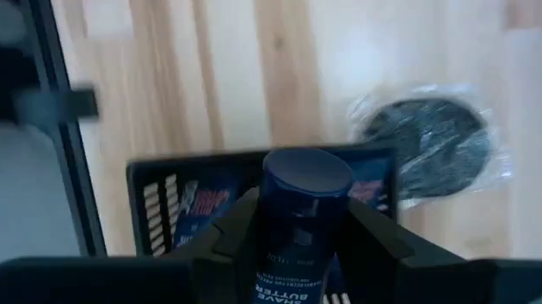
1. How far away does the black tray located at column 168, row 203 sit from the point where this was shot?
Around 18.1 cm
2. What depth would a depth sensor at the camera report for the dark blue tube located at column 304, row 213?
Around 7.8 cm
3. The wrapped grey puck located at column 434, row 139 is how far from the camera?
Around 20.5 cm
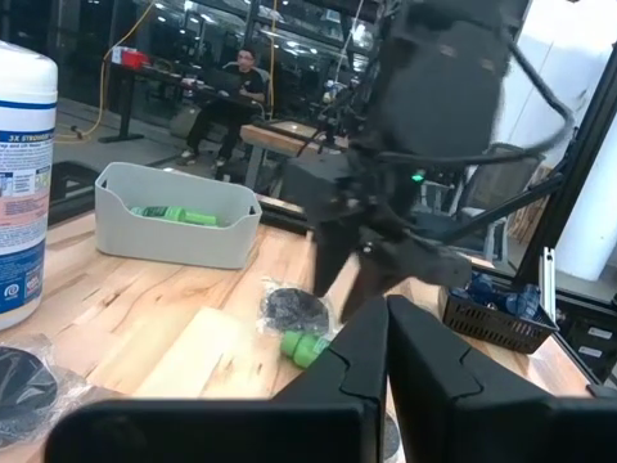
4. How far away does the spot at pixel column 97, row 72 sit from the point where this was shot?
Around 409.7 cm
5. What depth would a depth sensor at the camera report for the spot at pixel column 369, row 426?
Around 3.7 cm
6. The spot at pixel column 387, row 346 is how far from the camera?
Around 7.9 cm
